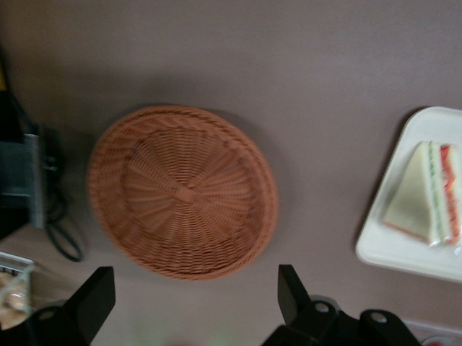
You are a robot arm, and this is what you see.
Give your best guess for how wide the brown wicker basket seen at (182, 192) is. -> 28.8 cm.
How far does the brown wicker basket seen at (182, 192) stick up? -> 6.0 cm.
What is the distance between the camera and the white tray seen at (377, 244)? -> 47.0 cm.
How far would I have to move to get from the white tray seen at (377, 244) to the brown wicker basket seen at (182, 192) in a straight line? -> 34.0 cm.
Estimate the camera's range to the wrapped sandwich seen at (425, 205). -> 37.1 cm.
